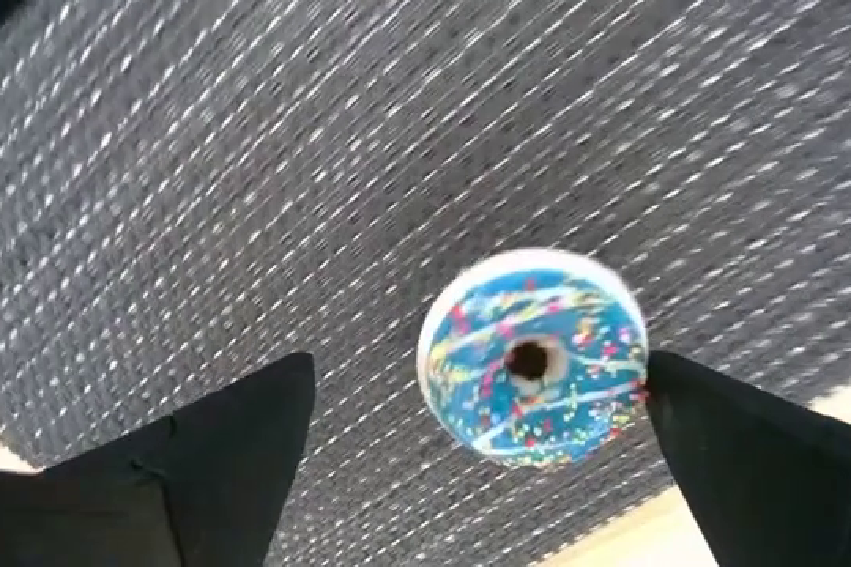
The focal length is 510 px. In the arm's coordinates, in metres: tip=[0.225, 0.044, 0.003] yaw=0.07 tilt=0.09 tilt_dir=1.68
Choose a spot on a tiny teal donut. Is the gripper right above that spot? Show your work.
Tiny teal donut: at (533, 336)
Spot straight below the gripper: (484, 377)
Offset right in the picture ≈ 0.009 m
Offset up in the picture ≈ 0.011 m
Picture right, in the arm's axes = (cos(yaw), sin(yaw)) = (cos(0.07), sin(0.07)) = (0.998, 0.070)
Picture up, in the arm's axes = (-sin(yaw), cos(yaw)) = (-0.070, 0.998)
Move = offset right × picture right + offset up × picture up = 0.009 × (0.998, 0.070) + 0.011 × (-0.070, 0.998) = (0.008, 0.012) m
Goal = tip + move = (0.225, 0.044) + (0.008, 0.012) = (0.233, 0.056) m
Length of the move = √(0.008² + 0.012²) = 0.014 m
Lined up (within 0.02 m)? 0.014 < 0.02, so yes
